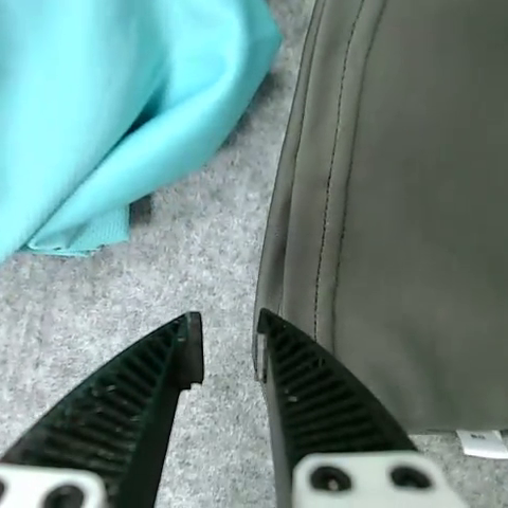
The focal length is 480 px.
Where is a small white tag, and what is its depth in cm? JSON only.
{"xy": [484, 442], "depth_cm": 18.2}
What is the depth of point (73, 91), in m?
0.11
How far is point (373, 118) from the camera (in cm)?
16.3
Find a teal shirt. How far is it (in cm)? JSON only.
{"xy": [53, 116], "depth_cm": 11.5}
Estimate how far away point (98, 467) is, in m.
0.08
